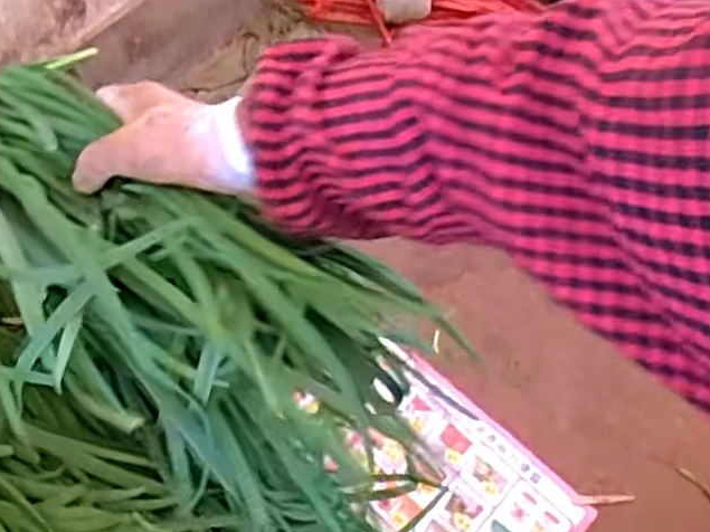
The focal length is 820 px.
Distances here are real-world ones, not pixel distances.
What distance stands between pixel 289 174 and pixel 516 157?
13.3cm

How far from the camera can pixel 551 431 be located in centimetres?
82.7

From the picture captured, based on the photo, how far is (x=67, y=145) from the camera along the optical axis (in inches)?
20.55

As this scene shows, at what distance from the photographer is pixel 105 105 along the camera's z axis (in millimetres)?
530

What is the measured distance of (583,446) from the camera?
0.82m

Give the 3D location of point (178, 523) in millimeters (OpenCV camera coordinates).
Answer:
(-111, 161, 531)

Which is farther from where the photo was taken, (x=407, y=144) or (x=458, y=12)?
(x=458, y=12)

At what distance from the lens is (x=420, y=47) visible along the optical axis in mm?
406

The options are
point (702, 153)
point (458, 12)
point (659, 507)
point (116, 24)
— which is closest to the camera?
point (702, 153)

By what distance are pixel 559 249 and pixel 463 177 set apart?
60mm

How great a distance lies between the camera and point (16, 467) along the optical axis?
1.737ft

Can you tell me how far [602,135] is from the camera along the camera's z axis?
0.32m

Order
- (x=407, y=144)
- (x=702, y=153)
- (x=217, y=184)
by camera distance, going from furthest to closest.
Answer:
(x=217, y=184)
(x=407, y=144)
(x=702, y=153)

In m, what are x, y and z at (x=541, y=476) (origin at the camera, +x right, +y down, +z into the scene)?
(0.178, 0.200, 0.806)

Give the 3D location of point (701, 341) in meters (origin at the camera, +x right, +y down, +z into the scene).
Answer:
(0.129, 0.028, 0.311)

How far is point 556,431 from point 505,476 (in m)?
0.07

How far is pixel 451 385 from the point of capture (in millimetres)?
841

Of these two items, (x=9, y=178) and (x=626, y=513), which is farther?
(x=626, y=513)

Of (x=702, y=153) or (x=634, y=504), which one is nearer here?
(x=702, y=153)

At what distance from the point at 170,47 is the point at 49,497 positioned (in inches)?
26.46

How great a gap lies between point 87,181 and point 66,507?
0.20 m

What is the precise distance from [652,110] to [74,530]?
16.29 inches

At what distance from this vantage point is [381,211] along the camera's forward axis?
1.463ft
